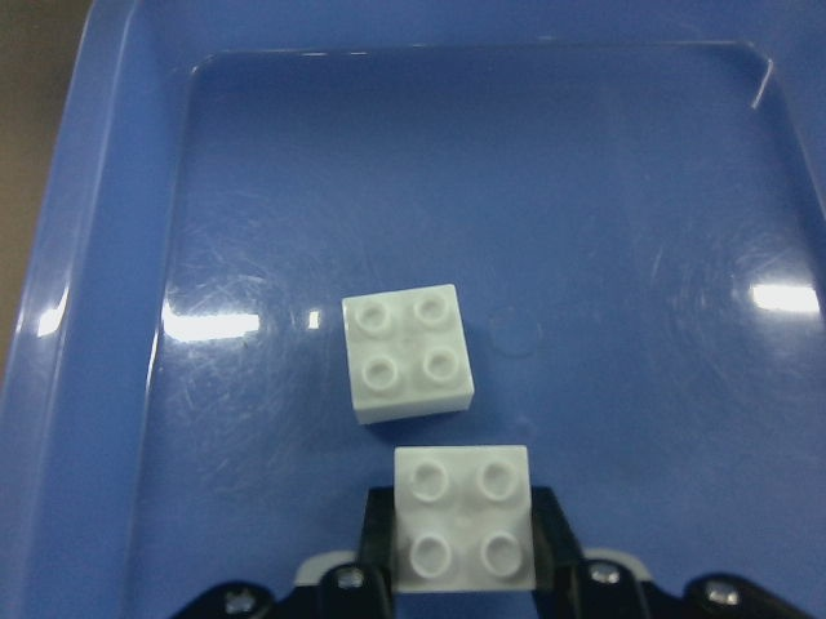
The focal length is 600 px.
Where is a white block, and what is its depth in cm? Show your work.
Pixel: (462, 497)
Edges: (465, 448), (465, 589)
Size in pixels = 589 - 448 = 141 px
Physical size ~ 3.0 cm
Distance = focal length * physical size / size in pixels = 600 * 3.0 / 141 = 12.8 cm
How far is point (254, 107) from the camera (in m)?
0.215
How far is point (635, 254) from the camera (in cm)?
19.3
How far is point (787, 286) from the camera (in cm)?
18.9
